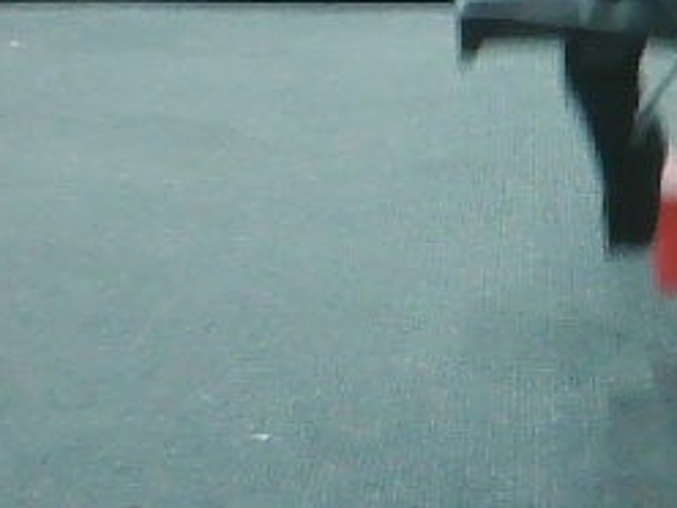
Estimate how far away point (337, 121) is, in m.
0.767
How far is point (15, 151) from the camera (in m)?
0.710
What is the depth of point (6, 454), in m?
0.401
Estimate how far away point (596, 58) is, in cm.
36.7
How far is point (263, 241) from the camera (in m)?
0.579
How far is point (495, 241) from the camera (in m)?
0.575
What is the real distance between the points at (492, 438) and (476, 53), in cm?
11.3
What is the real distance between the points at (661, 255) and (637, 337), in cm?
5.7
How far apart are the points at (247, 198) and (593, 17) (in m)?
0.303
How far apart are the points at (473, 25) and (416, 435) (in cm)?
12.2
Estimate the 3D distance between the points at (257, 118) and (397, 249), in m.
0.238
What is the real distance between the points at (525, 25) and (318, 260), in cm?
20.0
